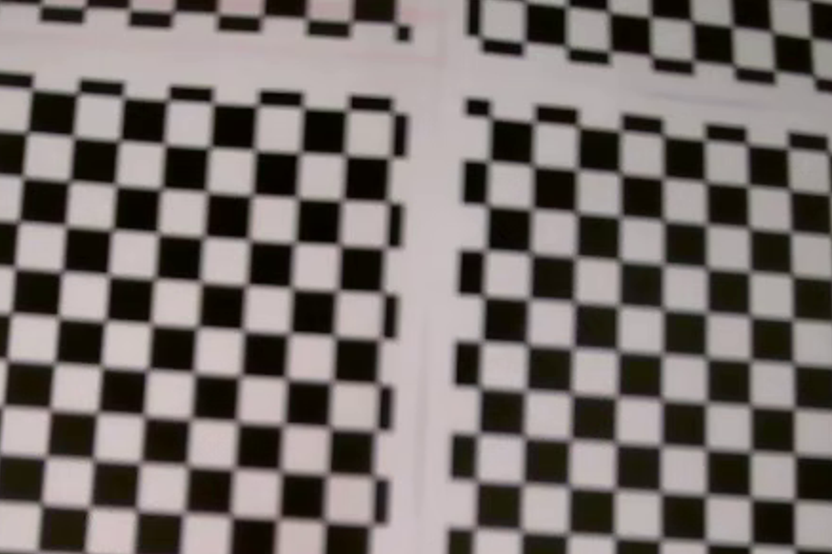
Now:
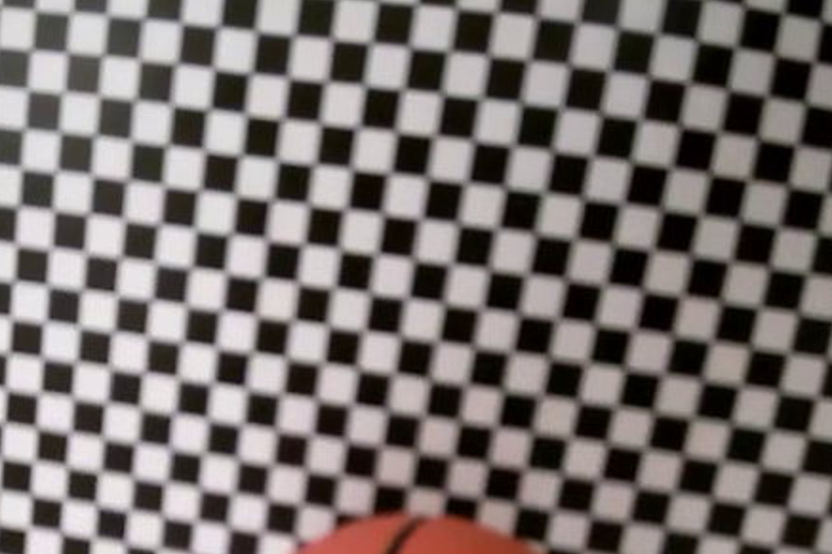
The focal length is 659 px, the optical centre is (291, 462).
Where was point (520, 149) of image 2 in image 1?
out of view
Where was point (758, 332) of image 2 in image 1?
out of view
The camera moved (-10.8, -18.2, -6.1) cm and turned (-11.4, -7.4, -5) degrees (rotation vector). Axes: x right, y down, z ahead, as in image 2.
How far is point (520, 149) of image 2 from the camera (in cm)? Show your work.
In image 1: out of view, so can't triangulate
Estimated depth ≈ 12.1 cm
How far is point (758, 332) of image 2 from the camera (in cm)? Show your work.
In image 1: out of view, so can't triangulate
Estimated depth ≈ 12.3 cm
